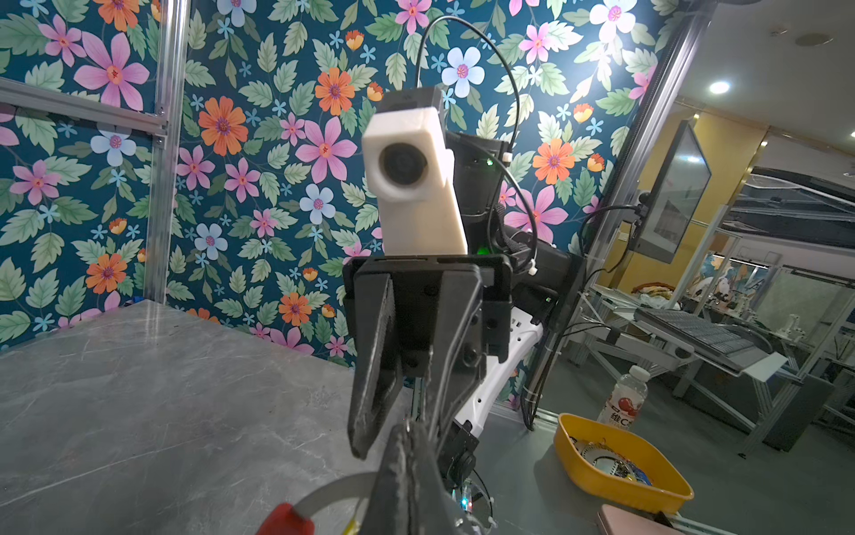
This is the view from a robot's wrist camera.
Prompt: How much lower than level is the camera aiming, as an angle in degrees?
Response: 14°

